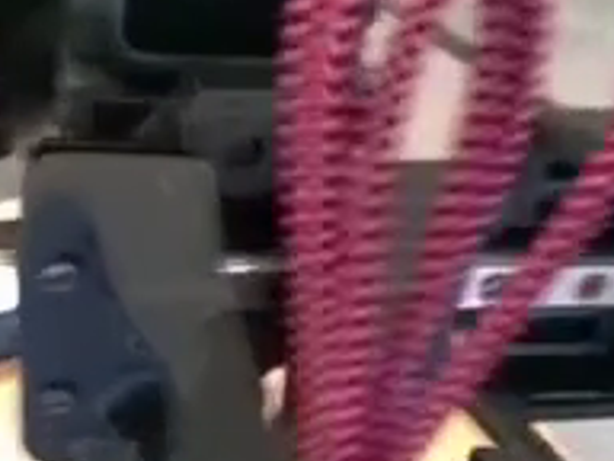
Depth to the point at column 251, row 376, please. Answer in a sentence.

Seen from the camera, the point at column 251, row 376 lies at a depth of 14.3cm.

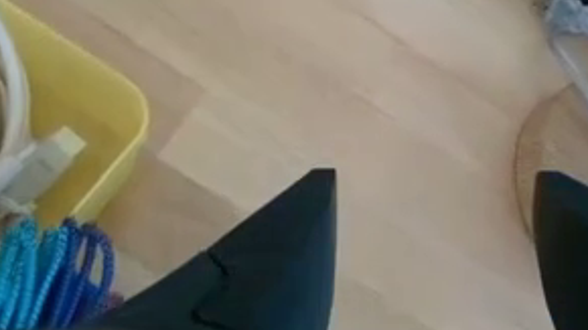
Depth to the point at column 69, row 19, please. Answer in a sentence.

Seen from the camera, the point at column 69, row 19 lies at a depth of 37.5cm.

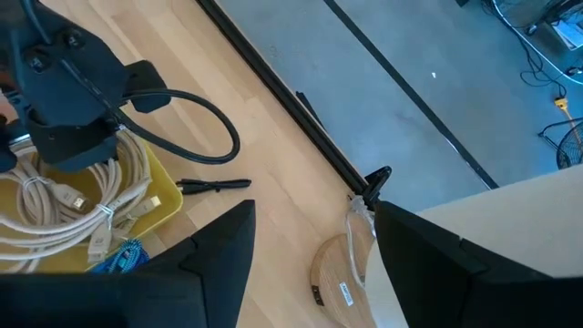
Depth to the point at column 507, row 226, please. Answer in a sentence.

Seen from the camera, the point at column 507, row 226 lies at a depth of 18.1cm.

